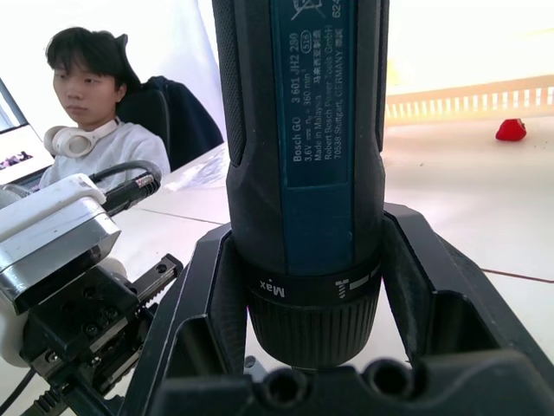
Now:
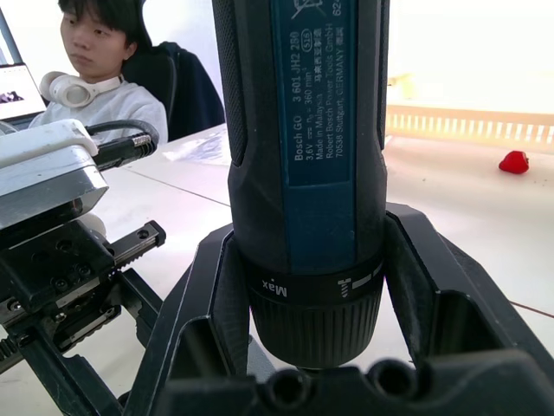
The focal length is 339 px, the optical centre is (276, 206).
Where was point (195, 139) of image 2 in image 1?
[194, 166]
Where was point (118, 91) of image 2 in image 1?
[116, 133]
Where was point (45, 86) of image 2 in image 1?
[48, 142]
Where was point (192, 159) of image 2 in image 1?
[193, 185]
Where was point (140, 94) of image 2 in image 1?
[137, 132]
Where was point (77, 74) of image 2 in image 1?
[76, 125]
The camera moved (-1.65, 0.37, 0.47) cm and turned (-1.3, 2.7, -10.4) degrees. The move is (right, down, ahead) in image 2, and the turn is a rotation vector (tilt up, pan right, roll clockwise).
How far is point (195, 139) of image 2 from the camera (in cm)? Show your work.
Same point in image 1: (194, 166)
Lens distortion: small
Corrected for the turn = (194, 166) rotated by (1.3, -2.7, 10.4) degrees = (186, 142)
Parallax in x = 186 - 195 = -9 px, too small to triangulate
Depth ≈ 67.0 cm
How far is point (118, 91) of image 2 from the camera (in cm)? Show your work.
Same point in image 1: (116, 133)
Lens distortion: small
Corrected for the turn = (116, 133) rotated by (1.3, -2.7, 10.4) degrees = (112, 93)
Parallax in x = 112 - 118 = -6 px, too small to triangulate
Depth ≈ 93.1 cm
